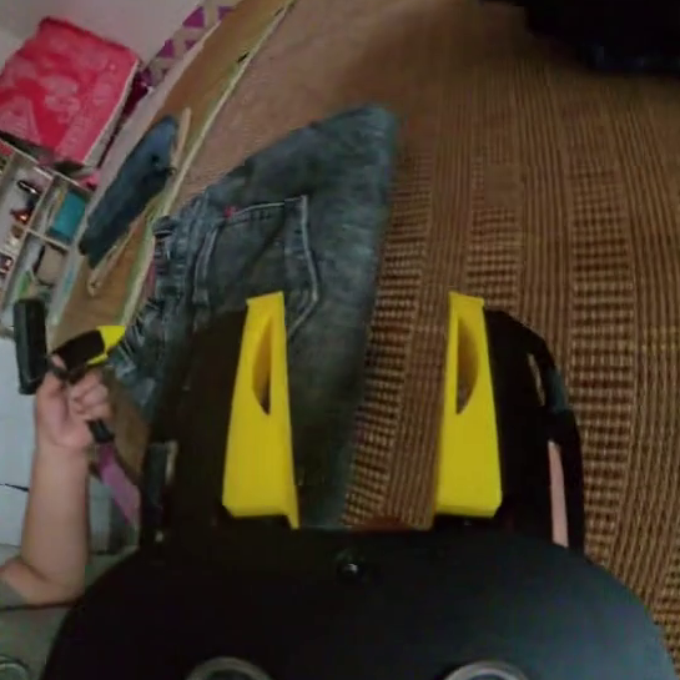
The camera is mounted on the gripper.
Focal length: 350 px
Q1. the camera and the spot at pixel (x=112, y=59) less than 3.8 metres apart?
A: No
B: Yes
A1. B

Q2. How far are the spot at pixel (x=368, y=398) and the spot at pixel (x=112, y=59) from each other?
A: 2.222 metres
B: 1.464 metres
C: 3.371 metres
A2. C

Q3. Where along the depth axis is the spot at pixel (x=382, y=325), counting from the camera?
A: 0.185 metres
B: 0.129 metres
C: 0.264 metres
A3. C

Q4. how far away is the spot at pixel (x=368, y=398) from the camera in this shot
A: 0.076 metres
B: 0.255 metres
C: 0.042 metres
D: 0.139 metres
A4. B

